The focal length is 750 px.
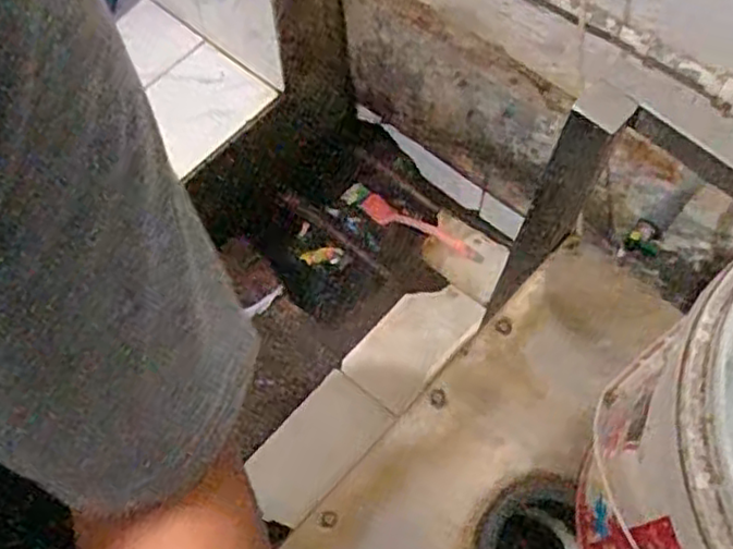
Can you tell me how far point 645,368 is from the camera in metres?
0.561

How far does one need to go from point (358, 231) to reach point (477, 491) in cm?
112.6

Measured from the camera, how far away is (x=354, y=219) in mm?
1734

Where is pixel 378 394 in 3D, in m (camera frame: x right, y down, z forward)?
(0.023, 0.227, 1.399)

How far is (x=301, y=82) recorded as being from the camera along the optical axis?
63.97 inches

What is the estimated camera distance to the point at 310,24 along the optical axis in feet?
4.861

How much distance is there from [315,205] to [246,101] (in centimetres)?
39.0

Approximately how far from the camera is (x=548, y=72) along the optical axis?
118.7 cm

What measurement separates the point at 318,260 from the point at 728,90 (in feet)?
3.226

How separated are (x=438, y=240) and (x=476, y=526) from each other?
1.019 metres

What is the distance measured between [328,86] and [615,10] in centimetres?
70.9

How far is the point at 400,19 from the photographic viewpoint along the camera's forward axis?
129.6 centimetres

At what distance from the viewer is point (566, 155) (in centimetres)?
121.7

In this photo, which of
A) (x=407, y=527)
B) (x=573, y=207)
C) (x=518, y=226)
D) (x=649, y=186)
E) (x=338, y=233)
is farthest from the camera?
(x=338, y=233)

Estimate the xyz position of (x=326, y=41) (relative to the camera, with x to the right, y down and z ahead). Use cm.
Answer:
(-7.8, -45.6, 148.9)

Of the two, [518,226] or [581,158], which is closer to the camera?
[581,158]

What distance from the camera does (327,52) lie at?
59.44 inches

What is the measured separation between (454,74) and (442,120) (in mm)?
117

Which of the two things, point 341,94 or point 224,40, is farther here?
point 341,94

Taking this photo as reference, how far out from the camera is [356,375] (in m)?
1.420

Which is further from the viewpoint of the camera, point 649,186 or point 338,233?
point 338,233

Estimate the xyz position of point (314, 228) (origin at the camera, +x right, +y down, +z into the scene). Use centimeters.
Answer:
(-12.0, -10.7, 174.9)

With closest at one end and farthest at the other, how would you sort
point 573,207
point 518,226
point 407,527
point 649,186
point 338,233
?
point 407,527 → point 649,186 → point 573,207 → point 518,226 → point 338,233
